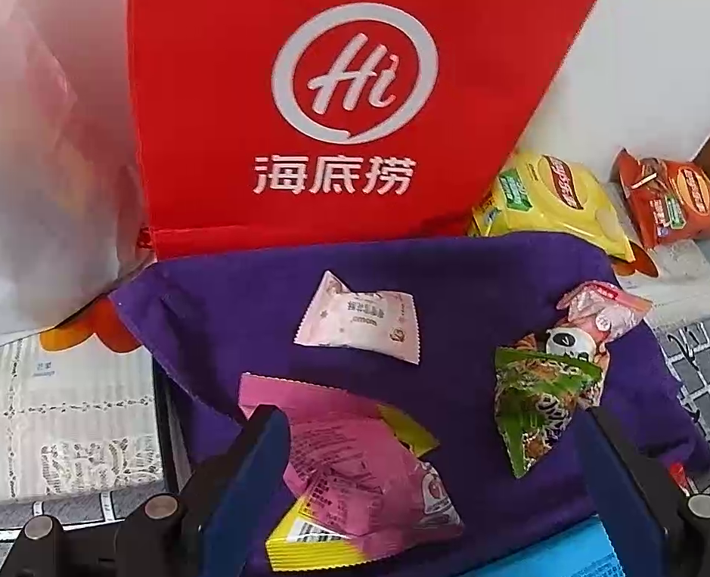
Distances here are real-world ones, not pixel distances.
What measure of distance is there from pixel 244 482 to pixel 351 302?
212 millimetres

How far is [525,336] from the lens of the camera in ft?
1.072

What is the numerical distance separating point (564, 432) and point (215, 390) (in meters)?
0.224

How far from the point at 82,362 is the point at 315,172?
189 mm

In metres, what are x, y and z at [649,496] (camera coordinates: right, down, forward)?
(0.053, 0.039, 0.067)

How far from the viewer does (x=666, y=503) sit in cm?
6.4

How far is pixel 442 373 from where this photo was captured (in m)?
0.297

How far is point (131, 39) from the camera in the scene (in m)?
0.168

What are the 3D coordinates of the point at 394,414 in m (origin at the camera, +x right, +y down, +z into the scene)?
(0.019, 0.064, 0.229)

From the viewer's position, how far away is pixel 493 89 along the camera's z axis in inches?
9.26

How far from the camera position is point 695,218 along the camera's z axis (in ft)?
1.516

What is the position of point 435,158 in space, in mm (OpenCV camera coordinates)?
(47, -79, 273)

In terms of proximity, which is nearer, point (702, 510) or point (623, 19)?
point (702, 510)

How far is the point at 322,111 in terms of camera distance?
0.231m

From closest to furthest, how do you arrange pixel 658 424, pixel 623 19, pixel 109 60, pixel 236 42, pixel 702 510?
1. pixel 702 510
2. pixel 236 42
3. pixel 109 60
4. pixel 658 424
5. pixel 623 19

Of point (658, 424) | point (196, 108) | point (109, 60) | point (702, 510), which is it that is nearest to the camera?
point (702, 510)

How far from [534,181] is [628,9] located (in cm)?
19.5

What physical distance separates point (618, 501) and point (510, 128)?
23.8cm

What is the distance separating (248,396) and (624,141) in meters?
0.504

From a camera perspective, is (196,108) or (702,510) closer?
(702,510)

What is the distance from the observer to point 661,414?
0.274m

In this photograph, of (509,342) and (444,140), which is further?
(509,342)

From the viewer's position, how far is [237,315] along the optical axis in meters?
0.288
